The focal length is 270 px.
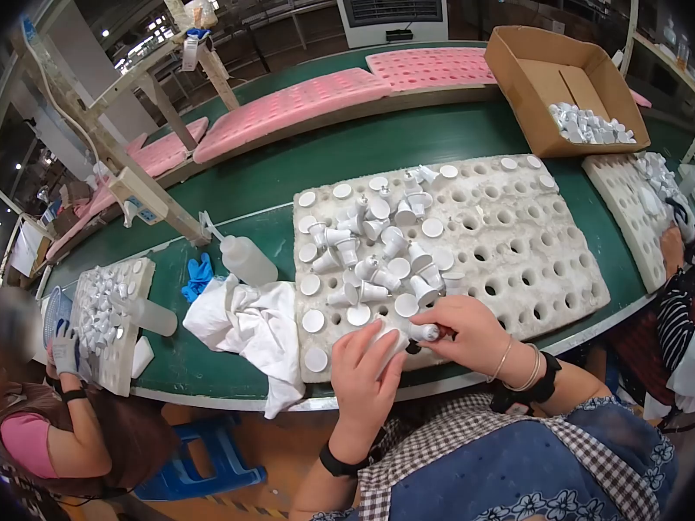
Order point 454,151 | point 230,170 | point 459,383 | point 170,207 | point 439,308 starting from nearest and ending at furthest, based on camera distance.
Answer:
point 439,308 → point 459,383 → point 170,207 → point 454,151 → point 230,170

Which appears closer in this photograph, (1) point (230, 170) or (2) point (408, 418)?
(2) point (408, 418)

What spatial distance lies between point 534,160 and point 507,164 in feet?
0.249

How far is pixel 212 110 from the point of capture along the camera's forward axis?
91.4cm

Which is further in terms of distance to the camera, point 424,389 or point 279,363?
point 279,363

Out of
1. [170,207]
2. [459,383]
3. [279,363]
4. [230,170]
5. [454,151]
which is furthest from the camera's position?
[230,170]

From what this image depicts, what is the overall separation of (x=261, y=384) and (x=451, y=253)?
380mm

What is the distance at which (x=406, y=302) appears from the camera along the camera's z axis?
0.378 metres

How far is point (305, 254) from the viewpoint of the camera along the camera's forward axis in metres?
0.449

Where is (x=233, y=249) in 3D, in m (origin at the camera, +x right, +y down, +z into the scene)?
(-0.177, -0.016, 0.390)

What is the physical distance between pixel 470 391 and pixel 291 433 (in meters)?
0.773

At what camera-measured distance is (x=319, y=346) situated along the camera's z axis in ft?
1.237

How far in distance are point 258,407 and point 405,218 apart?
0.407 m

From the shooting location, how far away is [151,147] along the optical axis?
0.799 meters

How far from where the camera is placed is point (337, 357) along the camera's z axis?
1.004 ft

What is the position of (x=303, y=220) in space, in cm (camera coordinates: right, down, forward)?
(-8.1, -7.3, 48.3)

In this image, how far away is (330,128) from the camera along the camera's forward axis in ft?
2.258

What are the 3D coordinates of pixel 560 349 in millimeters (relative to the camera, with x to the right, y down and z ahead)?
(358, 149, 321)

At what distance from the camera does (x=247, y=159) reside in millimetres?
691

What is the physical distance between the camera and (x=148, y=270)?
551 millimetres

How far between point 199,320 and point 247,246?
0.167m

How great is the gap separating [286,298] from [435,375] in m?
0.271

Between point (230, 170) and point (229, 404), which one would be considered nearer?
point (229, 404)
